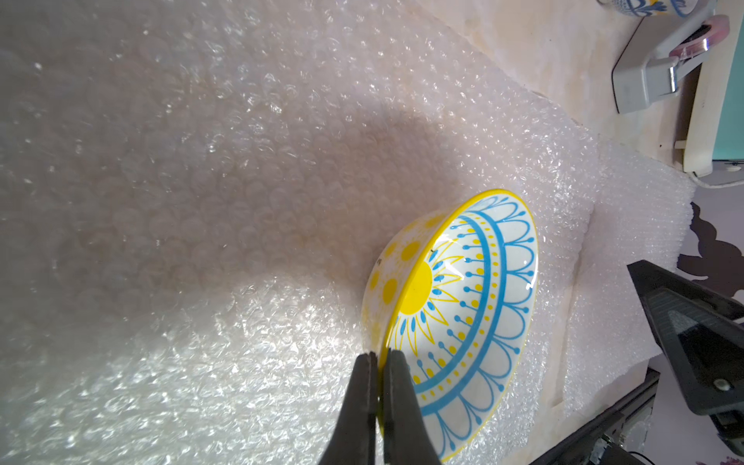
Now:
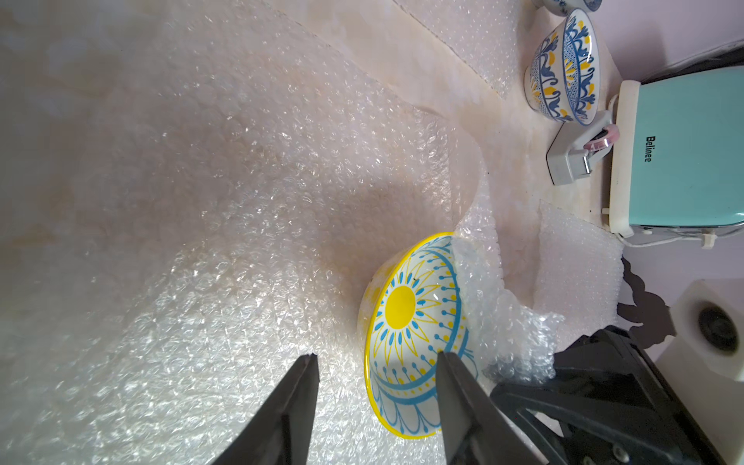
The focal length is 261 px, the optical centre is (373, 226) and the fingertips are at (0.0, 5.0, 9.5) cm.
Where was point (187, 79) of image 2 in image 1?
out of view
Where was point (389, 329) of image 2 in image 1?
[401, 317]
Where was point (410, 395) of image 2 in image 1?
[430, 399]
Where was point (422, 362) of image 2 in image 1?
[441, 351]
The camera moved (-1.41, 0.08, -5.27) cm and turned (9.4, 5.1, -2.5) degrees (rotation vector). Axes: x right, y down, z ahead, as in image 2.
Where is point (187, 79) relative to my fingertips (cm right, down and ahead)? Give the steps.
Same point in image 1: out of view, so can't triangulate
Estimated depth ≈ 13.2 cm
Right of the camera ≈ -9.5 cm
Down from the camera ≈ -7.0 cm
Offset = (right, down, depth) − fingertips = (-9.5, -7.0, 13.2) − (0.0, 5.0, 9.5) = (-9.5, -12.0, 3.7) cm
Between the fingers? no
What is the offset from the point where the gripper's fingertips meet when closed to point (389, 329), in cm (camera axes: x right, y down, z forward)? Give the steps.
Same point in image 1: (401, 317)
Lens distortion: small
Without the rotation = (401, 317) rotated by (-9.4, -5.1, 2.5) degrees = (374, 369)
Parallax in y = 369 − 329 = 40 px
Pixels from centre = 369 − 226 = 143 px
Depth = (focal length × move down − pixels from centre × move ahead) / parallax = (261 × 0.08 − 143 × (-5.27)) / 40 = (20.88 − (-753.61)) / 40 = 774.49 / 40 = 19.4 cm
Right of the camera ≈ 1.1 cm
Down from the camera ≈ 7.2 cm
Offset = (right, down, depth) − fingertips = (1.1, 7.2, 19.4) − (0.0, 5.0, 9.5) = (1.1, 2.2, 9.9) cm
Between the fingers? no
